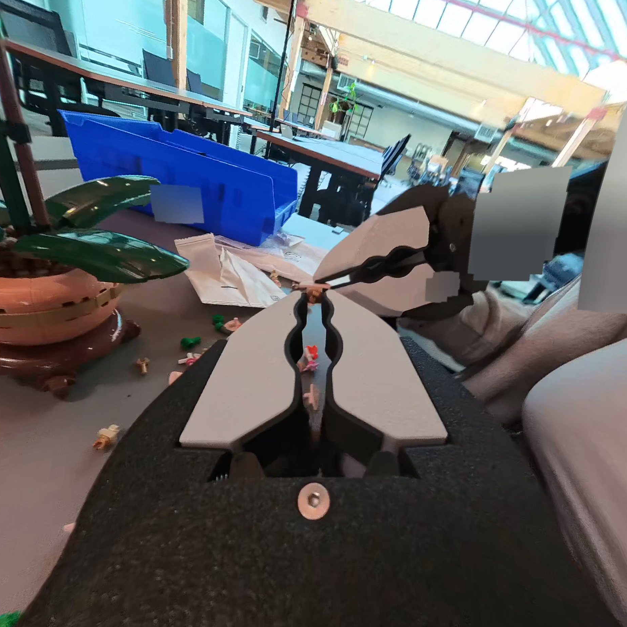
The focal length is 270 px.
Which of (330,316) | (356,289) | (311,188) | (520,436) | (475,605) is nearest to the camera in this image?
(475,605)

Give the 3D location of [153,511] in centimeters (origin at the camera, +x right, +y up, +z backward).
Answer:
(-3.1, -3.8, -5.2)

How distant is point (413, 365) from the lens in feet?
0.27

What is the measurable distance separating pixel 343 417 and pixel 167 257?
0.363 feet

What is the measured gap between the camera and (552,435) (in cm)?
20.9

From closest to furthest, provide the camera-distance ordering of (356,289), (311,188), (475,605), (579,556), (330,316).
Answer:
(475,605), (330,316), (356,289), (579,556), (311,188)

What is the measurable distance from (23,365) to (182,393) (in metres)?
0.15

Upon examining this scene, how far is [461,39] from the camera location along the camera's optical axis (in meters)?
4.71

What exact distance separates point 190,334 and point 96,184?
125mm

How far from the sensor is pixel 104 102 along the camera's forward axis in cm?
338.8

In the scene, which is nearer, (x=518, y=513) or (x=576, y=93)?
(x=518, y=513)

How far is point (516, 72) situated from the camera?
15.711 ft

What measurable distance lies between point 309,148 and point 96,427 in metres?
1.76

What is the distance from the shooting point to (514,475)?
57 millimetres

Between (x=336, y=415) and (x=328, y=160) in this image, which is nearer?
(x=336, y=415)

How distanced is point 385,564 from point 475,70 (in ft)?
23.55

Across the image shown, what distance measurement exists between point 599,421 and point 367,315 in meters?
0.20

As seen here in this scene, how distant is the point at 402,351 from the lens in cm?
8.9

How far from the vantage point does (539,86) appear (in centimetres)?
479.9

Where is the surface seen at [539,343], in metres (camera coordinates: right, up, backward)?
(0.213, -0.029, -0.257)

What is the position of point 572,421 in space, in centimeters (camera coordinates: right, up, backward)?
(19.0, -7.9, -19.9)

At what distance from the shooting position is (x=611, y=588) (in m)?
0.15

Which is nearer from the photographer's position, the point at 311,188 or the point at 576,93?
the point at 311,188
